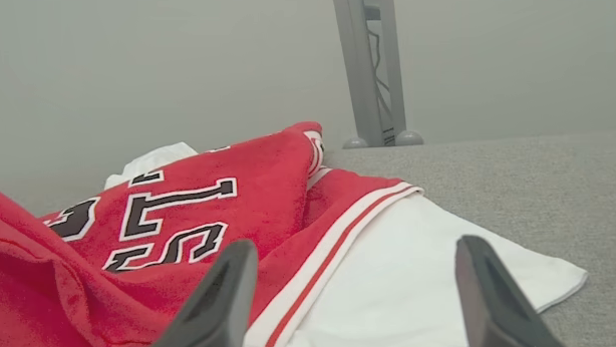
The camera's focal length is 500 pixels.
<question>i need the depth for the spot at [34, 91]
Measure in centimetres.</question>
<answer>The depth is 71.6cm.</answer>
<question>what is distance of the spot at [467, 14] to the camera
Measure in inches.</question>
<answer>It's about 21.6in away.</answer>
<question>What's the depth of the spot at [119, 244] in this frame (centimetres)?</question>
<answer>Its depth is about 29.5cm.</answer>
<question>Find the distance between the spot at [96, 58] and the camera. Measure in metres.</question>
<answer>0.674m or so.</answer>
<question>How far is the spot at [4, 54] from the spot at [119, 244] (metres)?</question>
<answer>I'd say 0.539m.</answer>
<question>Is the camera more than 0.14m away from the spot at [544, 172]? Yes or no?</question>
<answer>yes</answer>
